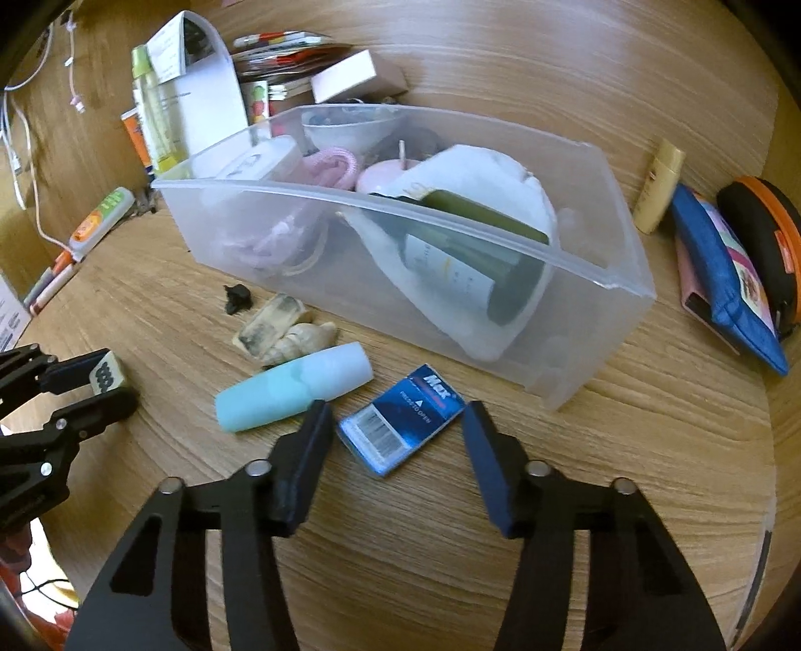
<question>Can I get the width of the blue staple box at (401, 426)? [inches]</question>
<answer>Best guess: 1.0 in.</answer>
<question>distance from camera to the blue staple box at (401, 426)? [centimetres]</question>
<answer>The camera is 11.6 cm from the blue staple box at (401, 426).</answer>
